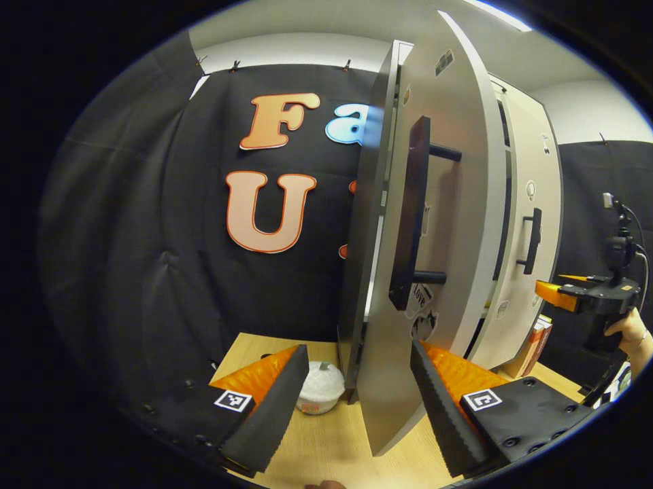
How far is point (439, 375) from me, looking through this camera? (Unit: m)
0.088 m, roughly.

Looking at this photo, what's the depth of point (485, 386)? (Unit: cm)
Maybe 6.2 cm.

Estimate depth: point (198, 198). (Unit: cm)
The depth is 65.4 cm.

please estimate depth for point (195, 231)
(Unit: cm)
66.5 cm or so.

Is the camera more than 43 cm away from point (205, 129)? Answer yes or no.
yes

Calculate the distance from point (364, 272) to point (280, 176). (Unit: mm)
~502 mm

